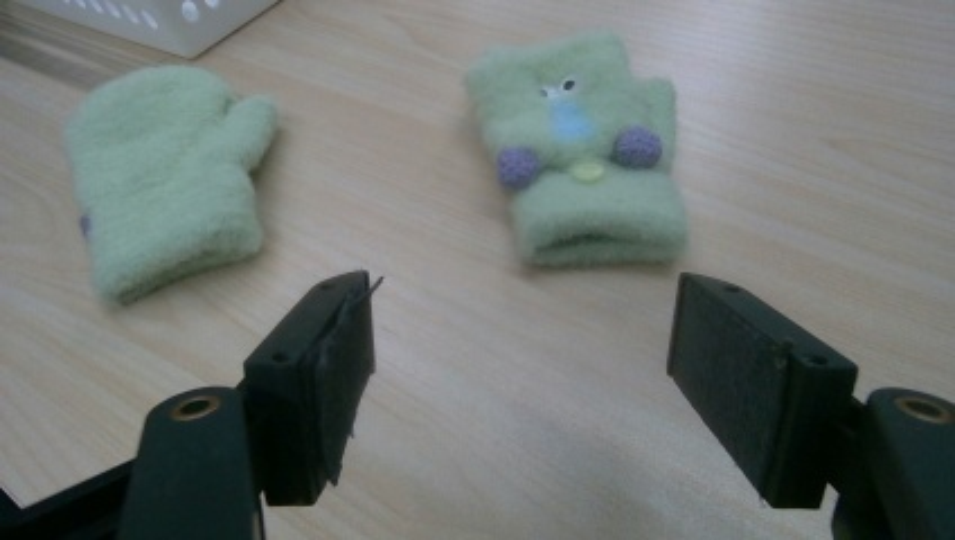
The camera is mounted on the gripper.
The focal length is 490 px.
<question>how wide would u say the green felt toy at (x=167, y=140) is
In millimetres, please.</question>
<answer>Probably around 70 millimetres.</answer>
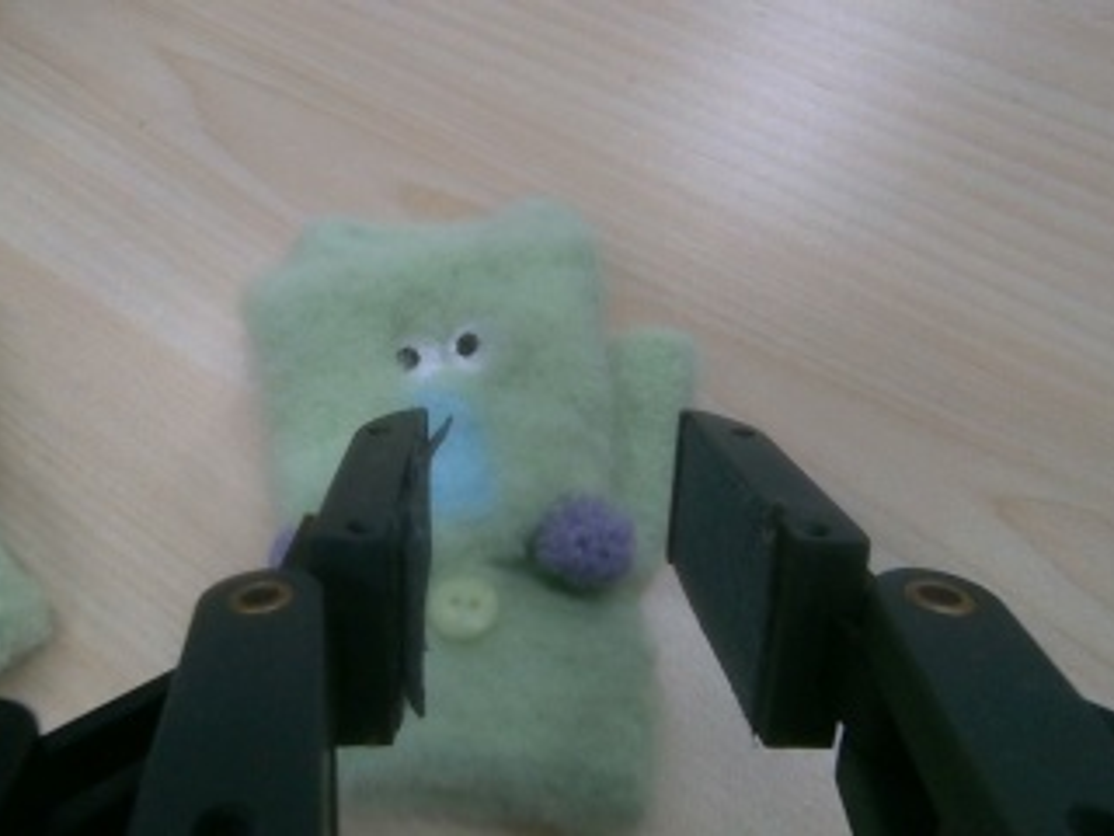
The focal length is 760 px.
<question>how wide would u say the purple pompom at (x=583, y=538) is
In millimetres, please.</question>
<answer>Probably around 16 millimetres.</answer>
